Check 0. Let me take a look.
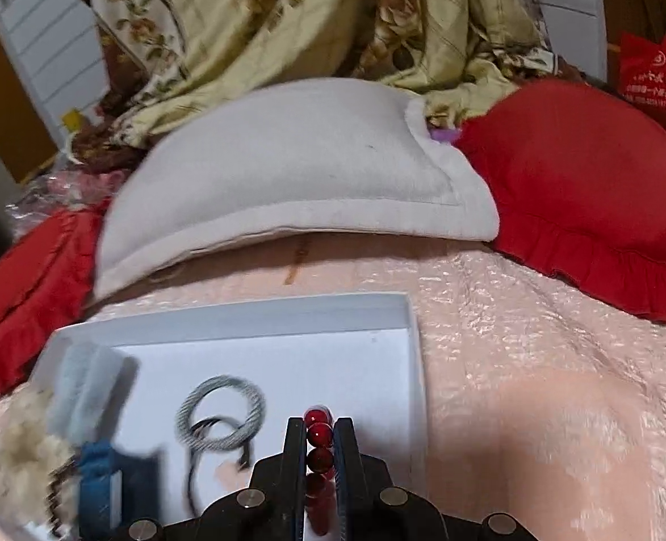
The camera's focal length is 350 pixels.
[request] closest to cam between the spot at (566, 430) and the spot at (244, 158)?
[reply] the spot at (566, 430)
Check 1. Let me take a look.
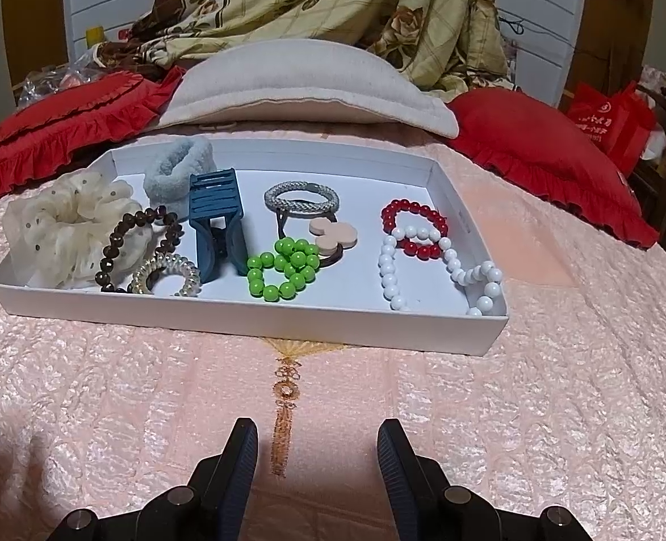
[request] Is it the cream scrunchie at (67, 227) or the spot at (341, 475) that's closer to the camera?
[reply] the spot at (341, 475)
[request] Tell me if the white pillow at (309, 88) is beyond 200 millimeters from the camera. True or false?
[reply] true
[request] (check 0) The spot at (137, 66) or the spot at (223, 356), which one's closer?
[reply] the spot at (223, 356)
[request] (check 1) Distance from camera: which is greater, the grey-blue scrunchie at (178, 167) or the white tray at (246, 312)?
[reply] the grey-blue scrunchie
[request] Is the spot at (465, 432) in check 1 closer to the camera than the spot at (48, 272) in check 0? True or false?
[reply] true
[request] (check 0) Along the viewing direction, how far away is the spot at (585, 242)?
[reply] 221 millimeters
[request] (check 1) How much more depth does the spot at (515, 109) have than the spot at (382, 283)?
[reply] 225 millimeters
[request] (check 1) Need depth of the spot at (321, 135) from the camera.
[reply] 428 millimeters
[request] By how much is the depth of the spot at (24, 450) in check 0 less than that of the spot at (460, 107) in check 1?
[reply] 324 millimeters
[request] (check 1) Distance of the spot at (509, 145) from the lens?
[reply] 415 millimeters
